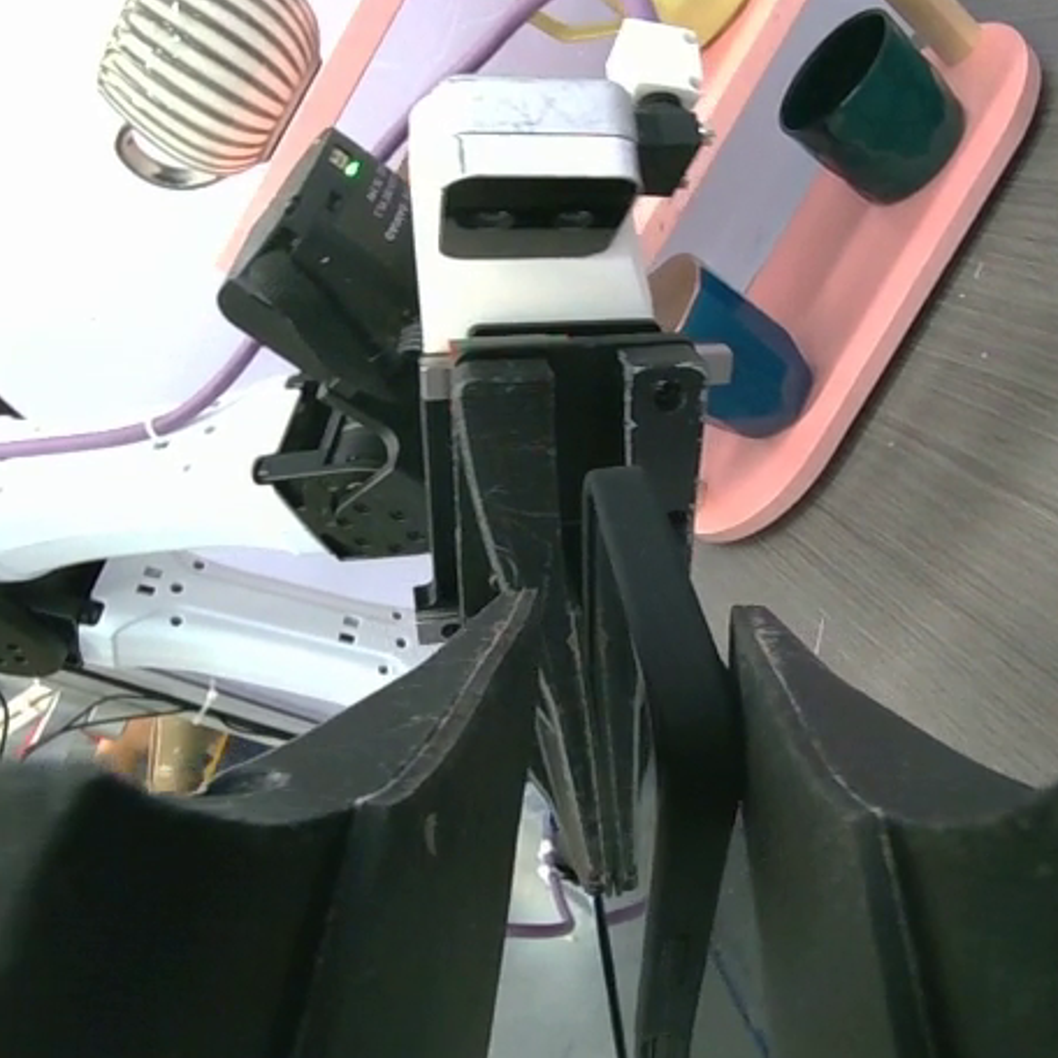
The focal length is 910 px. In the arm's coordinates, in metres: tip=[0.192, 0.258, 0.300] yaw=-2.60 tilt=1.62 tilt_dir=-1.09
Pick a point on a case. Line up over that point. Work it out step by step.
Case: pixel (687, 699)
Where the gripper would land: (629, 621)
Gap right in the image ≈ 0.014 m
Gap up in the image ≈ -0.021 m
Image right, in the arm's axes = (cos(yaw), sin(yaw)) = (cos(-2.60), sin(-2.60)) = (-0.857, -0.516)
Image up, in the arm's axes = (-sin(yaw), cos(yaw)) = (0.516, -0.857)
Move = gap right × image right + gap up × image up = 0.014 × (-0.857, -0.516) + (-0.021) × (0.516, -0.857) = (-0.023, 0.011) m
Goal = tip + move = (0.192, 0.258) + (-0.023, 0.011) = (0.169, 0.269) m
Length of the move = √((-0.023)² + 0.011²) = 0.025 m
Lined up to begin with (within 0.02 m)? 0.025 ≥ 0.02, so no
